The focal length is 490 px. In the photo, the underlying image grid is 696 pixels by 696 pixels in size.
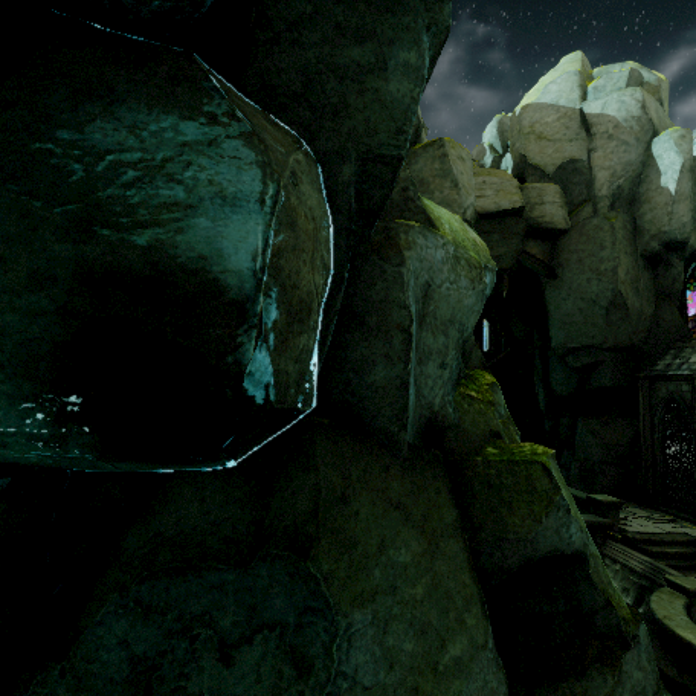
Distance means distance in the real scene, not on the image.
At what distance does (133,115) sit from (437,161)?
9484mm

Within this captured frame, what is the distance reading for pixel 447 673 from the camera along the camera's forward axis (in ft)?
16.4

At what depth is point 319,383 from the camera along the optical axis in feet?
19.1

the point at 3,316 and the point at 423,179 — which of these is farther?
the point at 423,179

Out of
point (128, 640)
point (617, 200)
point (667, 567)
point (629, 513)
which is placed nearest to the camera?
point (128, 640)

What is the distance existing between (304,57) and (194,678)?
19.3ft

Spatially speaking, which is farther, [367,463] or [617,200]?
[617,200]

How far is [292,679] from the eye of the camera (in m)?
4.58

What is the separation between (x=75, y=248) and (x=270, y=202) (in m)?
1.29

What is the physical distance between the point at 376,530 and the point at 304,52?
4792 millimetres

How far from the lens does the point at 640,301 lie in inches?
879

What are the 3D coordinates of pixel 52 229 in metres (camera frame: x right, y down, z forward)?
(-1.89, -0.76, 3.08)

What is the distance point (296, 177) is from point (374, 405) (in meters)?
2.88

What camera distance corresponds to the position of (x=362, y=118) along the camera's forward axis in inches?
195

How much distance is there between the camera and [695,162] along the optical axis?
22.1m

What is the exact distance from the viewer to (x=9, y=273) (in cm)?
308

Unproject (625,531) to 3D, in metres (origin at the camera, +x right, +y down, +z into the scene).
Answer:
(9.93, 6.49, 18.18)

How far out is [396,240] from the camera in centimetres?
601

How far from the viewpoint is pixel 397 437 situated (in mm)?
5750

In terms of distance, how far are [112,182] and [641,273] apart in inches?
972

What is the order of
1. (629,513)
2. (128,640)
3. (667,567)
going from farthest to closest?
(629,513) → (667,567) → (128,640)

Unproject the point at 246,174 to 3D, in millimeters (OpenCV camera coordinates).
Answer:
(-725, -1244, 3384)

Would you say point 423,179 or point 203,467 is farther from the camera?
point 423,179
